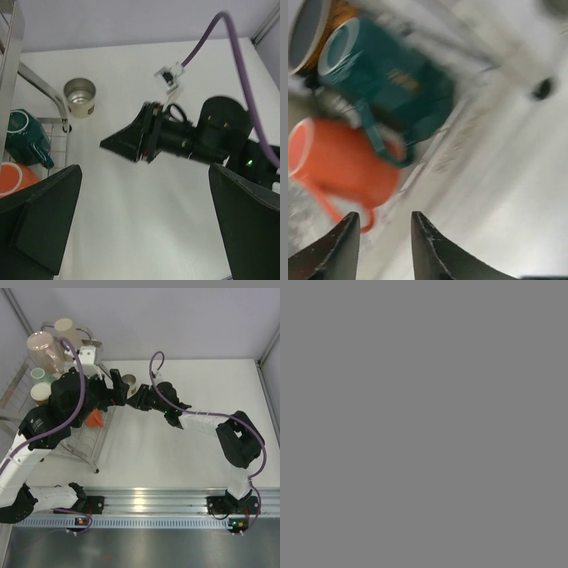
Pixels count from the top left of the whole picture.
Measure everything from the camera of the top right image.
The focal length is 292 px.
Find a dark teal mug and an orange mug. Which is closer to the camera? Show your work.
Dark teal mug: at (392, 79), depth ≈ 24.4 cm
Orange mug: at (340, 164), depth ≈ 28.1 cm
Depths: 24.4 < 28.1
Answer: dark teal mug
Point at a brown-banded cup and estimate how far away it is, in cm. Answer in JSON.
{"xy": [314, 30], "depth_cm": 26.9}
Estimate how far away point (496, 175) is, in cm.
27.9
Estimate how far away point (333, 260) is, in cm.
8.5
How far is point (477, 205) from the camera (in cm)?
28.8
